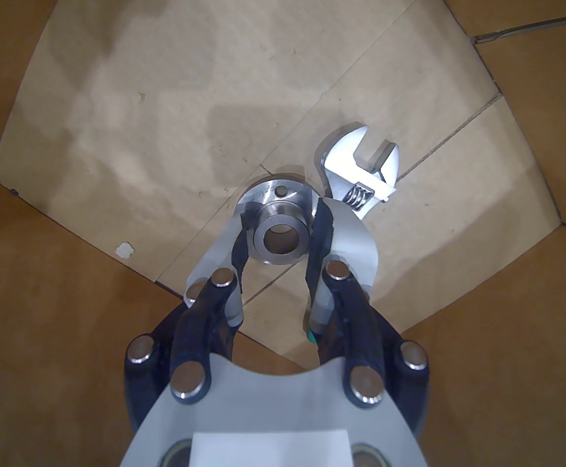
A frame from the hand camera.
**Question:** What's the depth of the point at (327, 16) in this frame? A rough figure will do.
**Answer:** 93 millimeters

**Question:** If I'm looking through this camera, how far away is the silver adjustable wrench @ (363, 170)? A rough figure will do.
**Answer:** 121 millimeters

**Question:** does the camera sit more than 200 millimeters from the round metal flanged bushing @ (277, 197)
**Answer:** no

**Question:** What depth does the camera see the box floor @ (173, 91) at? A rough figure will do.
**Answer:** 106 millimeters

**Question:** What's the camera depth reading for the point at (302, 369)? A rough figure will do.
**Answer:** 216 millimeters

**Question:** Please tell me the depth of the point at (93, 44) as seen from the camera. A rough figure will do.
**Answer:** 95 millimeters

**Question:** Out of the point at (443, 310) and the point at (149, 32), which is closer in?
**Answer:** the point at (149, 32)

